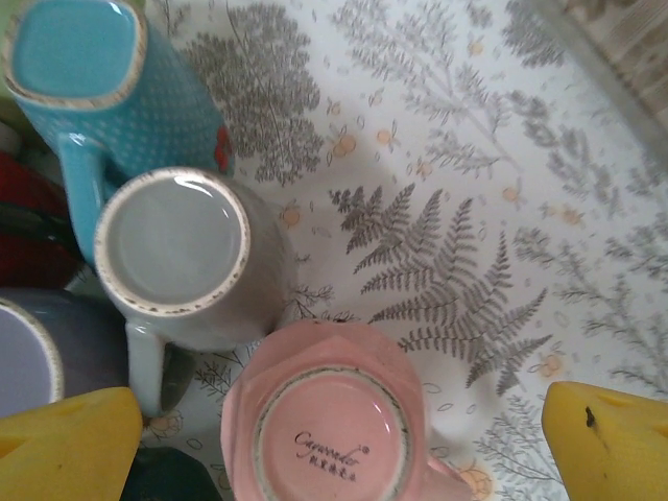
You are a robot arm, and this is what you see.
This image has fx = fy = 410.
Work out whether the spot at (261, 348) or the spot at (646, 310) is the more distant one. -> the spot at (646, 310)
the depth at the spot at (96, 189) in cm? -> 16.4 cm
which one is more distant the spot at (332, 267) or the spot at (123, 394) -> the spot at (332, 267)
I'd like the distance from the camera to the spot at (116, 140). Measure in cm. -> 15.9 cm
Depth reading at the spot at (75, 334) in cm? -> 15.6 cm
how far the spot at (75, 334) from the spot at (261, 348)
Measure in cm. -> 7.5 cm
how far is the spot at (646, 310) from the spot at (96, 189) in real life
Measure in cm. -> 31.1 cm
